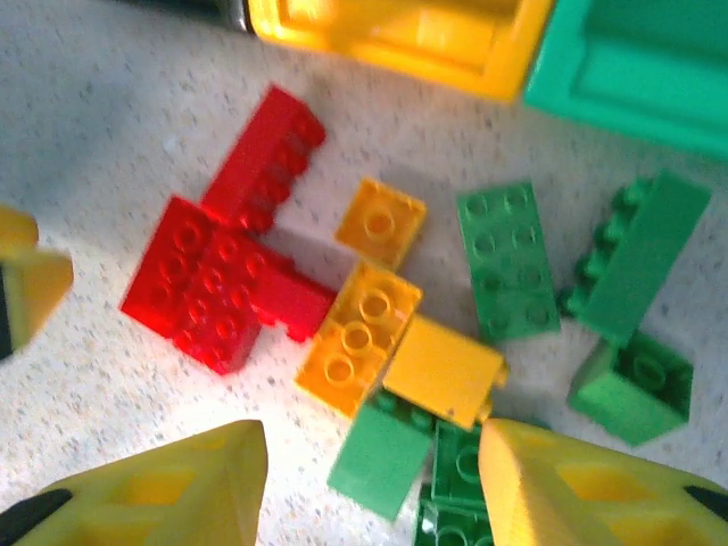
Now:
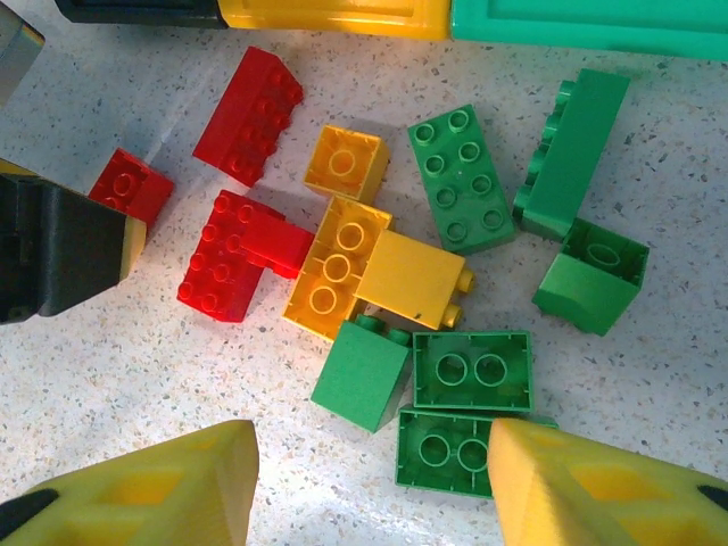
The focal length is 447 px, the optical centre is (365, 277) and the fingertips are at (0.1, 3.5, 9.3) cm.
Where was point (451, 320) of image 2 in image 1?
[482, 418]
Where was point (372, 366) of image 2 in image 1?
[392, 453]
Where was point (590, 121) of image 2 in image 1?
[663, 233]
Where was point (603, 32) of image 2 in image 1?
[694, 136]
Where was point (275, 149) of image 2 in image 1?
[295, 189]
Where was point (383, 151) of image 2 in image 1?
[425, 216]
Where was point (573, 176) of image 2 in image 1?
[636, 291]
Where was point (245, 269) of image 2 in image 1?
[252, 322]
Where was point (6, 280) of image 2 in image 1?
out of view
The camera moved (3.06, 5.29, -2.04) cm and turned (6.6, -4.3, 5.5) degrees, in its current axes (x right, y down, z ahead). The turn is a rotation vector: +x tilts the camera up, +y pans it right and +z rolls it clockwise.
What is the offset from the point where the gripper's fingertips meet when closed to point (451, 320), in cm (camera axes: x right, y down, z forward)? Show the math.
In image 1: (482, 418)
Lens distortion: small
Without the rotation = (482, 418) rotated by (-6.6, 4.3, -5.5) degrees = (541, 467)
Shift in y = 467 - 320 = 147 px
Pixels from centre = 467 - 277 = 190 px
Depth = (focal length × move down - pixels from centre × move ahead) / shift = (447 × 5.29 - 190 × (-2.04)) / 147 = (2364.63 - (-387.6)) / 147 = 2752.23 / 147 = 18.7 cm
Right of the camera = (x - centre x) × depth / focal length = (451 - 365) × 18.7 / 447 = 3.6 cm
Down from the camera = (y - centre y) × depth / focal length = (320 - 277) × 18.7 / 447 = 1.8 cm
From the fingertips = (right, down, depth) - fingertips = (3.6, 1.8, 18.7) - (0.1, 3.5, 9.3) = (3.5, -1.7, 9.4) cm
Between the fingers? no
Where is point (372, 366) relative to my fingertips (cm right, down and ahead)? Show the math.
In image 1: (392, 453)
Lens distortion: small
Without the rotation = (392, 453) rotated by (-6.6, 4.3, -5.5) degrees = (449, 512)
Shift in y = 512 - 366 = 146 px
Pixels from centre = 512 - 277 = 235 px
Depth = (focal length × move down - pixels from centre × move ahead) / shift = (447 × 5.29 - 235 × (-2.04)) / 146 = (2364.63 - (-479.4)) / 146 = 2844.03 / 146 = 19.5 cm
Right of the camera = (x - centre x) × depth / focal length = (372 - 365) × 19.5 / 447 = 0.3 cm
Down from the camera = (y - centre y) × depth / focal length = (366 - 277) × 19.5 / 447 = 3.9 cm
From the fingertips = (right, down, depth) - fingertips = (0.3, 3.9, 19.5) - (0.1, 3.5, 9.3) = (0.2, 0.4, 10.2) cm
Between the fingers? no
